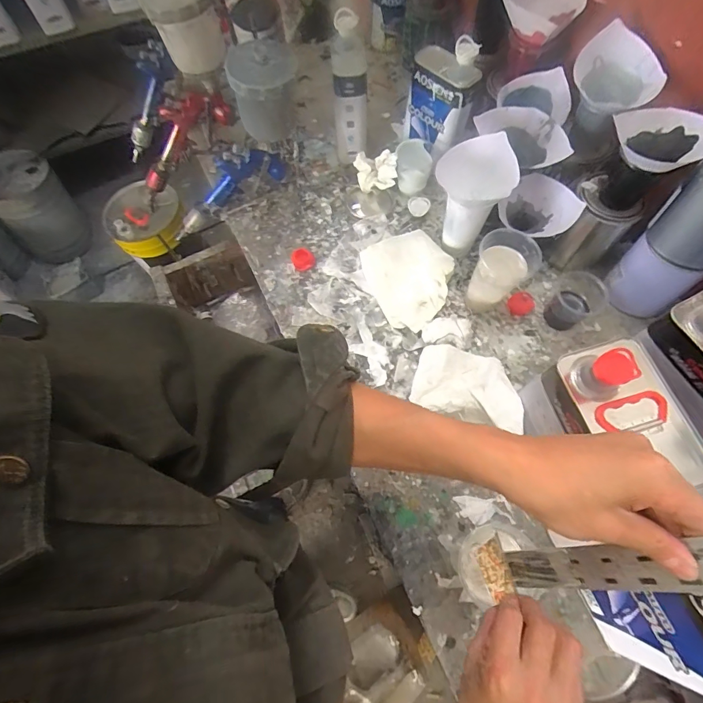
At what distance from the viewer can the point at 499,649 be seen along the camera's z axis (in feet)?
0.969

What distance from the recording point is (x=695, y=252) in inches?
21.94

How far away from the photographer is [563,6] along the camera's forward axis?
65.4 cm

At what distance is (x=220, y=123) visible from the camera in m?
0.827

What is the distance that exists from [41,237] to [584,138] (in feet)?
6.049

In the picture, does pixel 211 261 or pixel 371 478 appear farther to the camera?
pixel 211 261

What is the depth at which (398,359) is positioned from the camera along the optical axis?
0.666 metres

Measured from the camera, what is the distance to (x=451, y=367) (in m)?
0.610

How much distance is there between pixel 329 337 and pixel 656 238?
1.886 ft

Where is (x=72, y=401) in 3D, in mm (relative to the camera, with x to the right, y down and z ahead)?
(-151, 27, 219)

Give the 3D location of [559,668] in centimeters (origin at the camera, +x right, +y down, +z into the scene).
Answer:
(15.0, 22.9, 29.1)

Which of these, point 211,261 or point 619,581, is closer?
point 619,581

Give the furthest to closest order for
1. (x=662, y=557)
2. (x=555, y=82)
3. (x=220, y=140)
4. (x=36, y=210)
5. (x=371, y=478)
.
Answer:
(x=36, y=210) > (x=220, y=140) > (x=555, y=82) > (x=371, y=478) > (x=662, y=557)

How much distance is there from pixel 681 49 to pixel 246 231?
0.720m

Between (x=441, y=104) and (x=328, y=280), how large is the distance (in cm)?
37.2

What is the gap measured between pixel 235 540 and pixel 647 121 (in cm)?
71.7

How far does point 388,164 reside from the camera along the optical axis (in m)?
0.752

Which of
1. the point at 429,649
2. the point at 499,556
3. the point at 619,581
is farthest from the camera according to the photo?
the point at 429,649

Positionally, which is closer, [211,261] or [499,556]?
[499,556]

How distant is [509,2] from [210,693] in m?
0.931

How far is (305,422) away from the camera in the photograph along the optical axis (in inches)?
10.83

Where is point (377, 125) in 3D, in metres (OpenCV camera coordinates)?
(0.062, -0.530, 0.947)

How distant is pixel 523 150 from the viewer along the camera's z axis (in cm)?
65.0
